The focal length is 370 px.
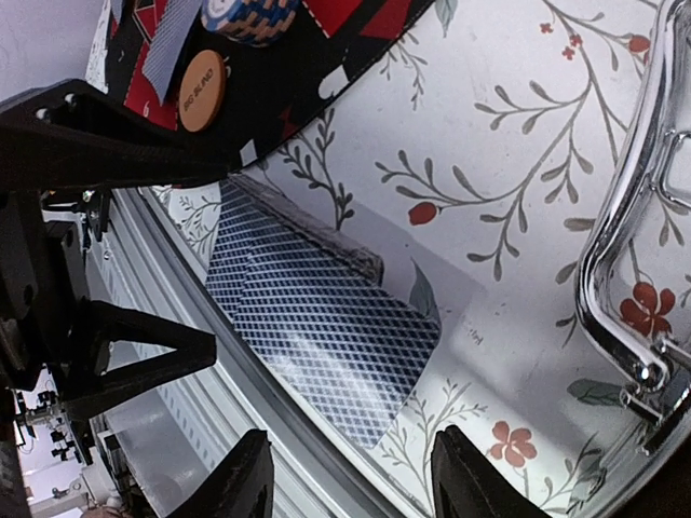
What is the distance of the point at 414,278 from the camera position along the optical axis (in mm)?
124

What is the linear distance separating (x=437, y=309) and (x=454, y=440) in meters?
0.049

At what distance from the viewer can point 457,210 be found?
111mm

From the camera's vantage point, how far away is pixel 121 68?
28.2 centimetres

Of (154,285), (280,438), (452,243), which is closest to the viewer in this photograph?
(452,243)

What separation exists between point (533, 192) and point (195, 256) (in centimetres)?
19.0

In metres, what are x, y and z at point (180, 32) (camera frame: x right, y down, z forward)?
(-0.105, -0.142, 0.187)

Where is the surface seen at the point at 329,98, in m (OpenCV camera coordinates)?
(-0.007, -0.061, 0.133)

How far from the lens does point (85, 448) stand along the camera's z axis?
2.243 meters

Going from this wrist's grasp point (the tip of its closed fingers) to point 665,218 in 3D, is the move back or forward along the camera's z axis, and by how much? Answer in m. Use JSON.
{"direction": "back", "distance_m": 0.022}

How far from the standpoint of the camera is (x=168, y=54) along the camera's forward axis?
20.0cm

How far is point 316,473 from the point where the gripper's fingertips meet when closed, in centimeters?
11.0

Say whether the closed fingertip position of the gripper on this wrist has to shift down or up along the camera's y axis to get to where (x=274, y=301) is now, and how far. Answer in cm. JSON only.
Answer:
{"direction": "up", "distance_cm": 3.5}

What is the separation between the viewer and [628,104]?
7.3 cm

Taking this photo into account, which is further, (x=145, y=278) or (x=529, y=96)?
(x=145, y=278)

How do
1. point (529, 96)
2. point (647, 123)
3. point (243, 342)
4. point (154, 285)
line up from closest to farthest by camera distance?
point (647, 123)
point (529, 96)
point (243, 342)
point (154, 285)

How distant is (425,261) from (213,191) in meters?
0.130

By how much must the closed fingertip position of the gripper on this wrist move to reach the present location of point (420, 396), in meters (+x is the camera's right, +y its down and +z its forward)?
(0.026, -0.001, 0.035)

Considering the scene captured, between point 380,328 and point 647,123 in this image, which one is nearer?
point 647,123

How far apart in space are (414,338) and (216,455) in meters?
0.224

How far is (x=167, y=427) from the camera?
304 mm

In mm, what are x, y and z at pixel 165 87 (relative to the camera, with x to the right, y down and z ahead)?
(-119, -111, 205)

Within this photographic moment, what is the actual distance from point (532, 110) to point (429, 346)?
75mm

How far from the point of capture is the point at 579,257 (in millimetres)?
89

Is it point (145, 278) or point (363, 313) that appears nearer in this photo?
point (363, 313)

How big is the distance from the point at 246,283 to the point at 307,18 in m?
0.116

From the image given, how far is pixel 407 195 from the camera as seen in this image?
121 mm
